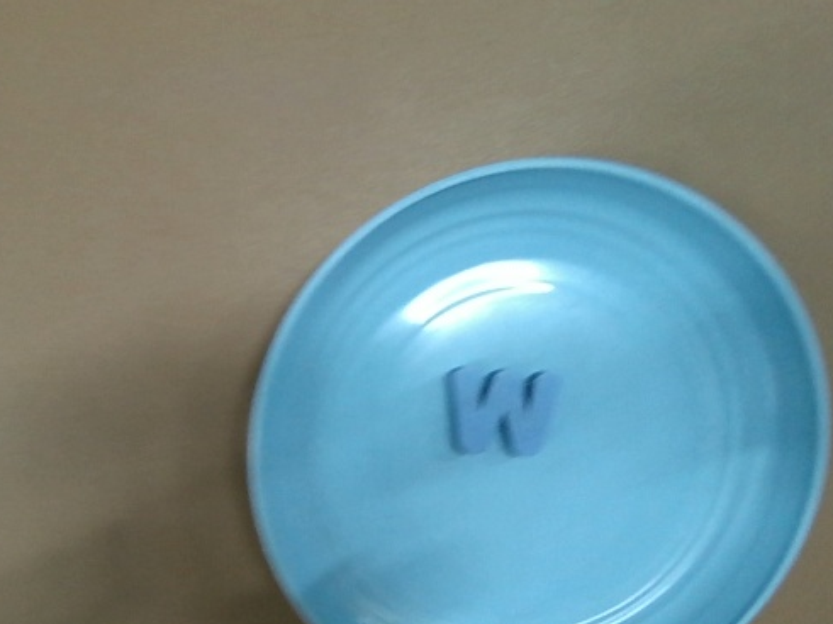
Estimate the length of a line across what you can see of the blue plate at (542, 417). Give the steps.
True span ≈ 19.6 cm
Opposite edges: (249, 448), (827, 423)
Span in pixels = √((827 − 249)² + (448 − 423)²) = 579 px
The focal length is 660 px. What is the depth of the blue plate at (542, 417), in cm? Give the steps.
Distance from the camera = focal length × true span / span in pixels = 660 × 19.6 / 579 = 22.3 cm
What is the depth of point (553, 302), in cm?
23.3
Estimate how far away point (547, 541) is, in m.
0.247
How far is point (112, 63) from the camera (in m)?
0.225
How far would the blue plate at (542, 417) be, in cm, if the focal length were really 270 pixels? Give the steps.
Distance from the camera = focal length × true span / span in pixels = 270 × 19.6 / 579 = 9.1 cm
